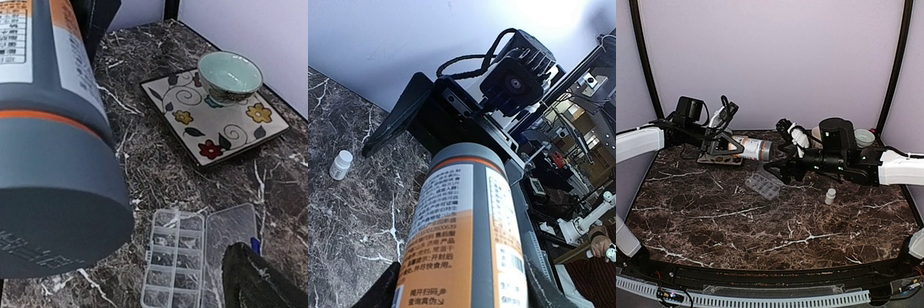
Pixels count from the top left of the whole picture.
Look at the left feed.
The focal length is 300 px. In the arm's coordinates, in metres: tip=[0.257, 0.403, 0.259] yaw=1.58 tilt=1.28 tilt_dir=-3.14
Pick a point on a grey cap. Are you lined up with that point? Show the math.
Grey cap: pixel (18, 193)
Going straight down, the gripper lands at: (112, 263)
Offset right in the picture: about -0.017 m
Offset up in the picture: about -0.009 m, ignoring height (the point only appears above the landing spot because of the viewpoint)
Picture right, in the arm's axes = (cos(yaw), sin(yaw)) = (cos(1.58), sin(1.58)) = (-0.009, 1.000)
Picture up, in the arm's axes = (-sin(yaw), cos(yaw)) = (-1.000, -0.009)
Move = offset right * picture right + offset up * picture up = -0.017 * (-0.009, 1.000) + (-0.009) * (-1.000, -0.009) = (0.009, -0.017) m
Target = tip + move = (0.257, 0.403) + (0.009, -0.017) = (0.266, 0.386) m
Length of the move = sqrt(0.009^2 + (-0.017)^2) = 0.019 m
Lined up (within 0.02 m)? 0.019 < 0.02, so yes
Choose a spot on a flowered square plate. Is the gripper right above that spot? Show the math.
Flowered square plate: pixel (190, 119)
Going straight down, the gripper lands at: (112, 263)
Offset right in the picture: about 0.134 m
Offset up in the picture: about 0.319 m
Picture right, in the arm's axes = (cos(yaw), sin(yaw)) = (cos(1.58), sin(1.58)) = (-0.009, 1.000)
Picture up, in the arm's axes = (-sin(yaw), cos(yaw)) = (-1.000, -0.009)
Move = offset right * picture right + offset up * picture up = 0.134 * (-0.009, 1.000) + 0.319 * (-1.000, -0.009) = (-0.320, 0.131) m
Target = tip + move = (0.257, 0.403) + (-0.320, 0.131) = (-0.063, 0.534) m
Length of the move = sqrt((-0.320)^2 + 0.131^2) = 0.346 m
Lined up (within 0.02 m)? 0.346 >= 0.02, so no
